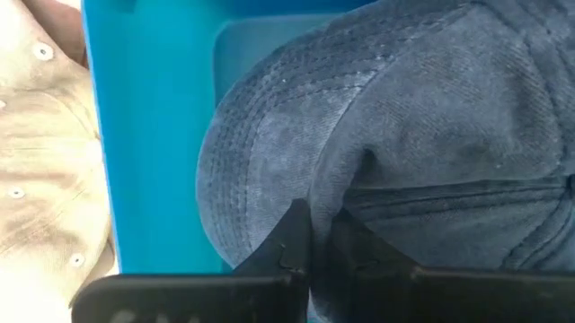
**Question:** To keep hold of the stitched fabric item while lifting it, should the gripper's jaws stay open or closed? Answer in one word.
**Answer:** Closed

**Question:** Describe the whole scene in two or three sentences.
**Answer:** A dark gripper at the bottom edge is pinching a piece of dark blue, denim-like fabric with rows of stitching. The fabric is over a bright blue container. At the left is a beige cloth with small pale buttons.

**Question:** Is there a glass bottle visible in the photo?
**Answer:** No, there isn't.

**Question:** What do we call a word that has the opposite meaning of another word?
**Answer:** It is called an antonym.

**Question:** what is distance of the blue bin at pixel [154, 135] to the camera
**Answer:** 13.3 cm or so.

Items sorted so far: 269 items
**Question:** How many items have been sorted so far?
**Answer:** 269 items

